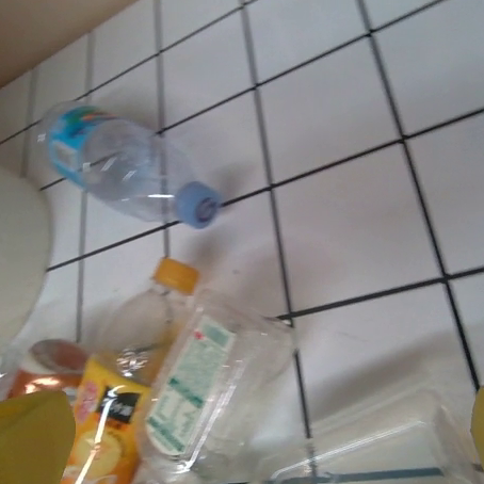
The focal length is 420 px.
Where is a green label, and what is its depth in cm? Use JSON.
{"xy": [173, 418], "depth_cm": 23.3}
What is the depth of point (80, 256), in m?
0.395
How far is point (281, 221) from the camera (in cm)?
30.7
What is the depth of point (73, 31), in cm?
51.0
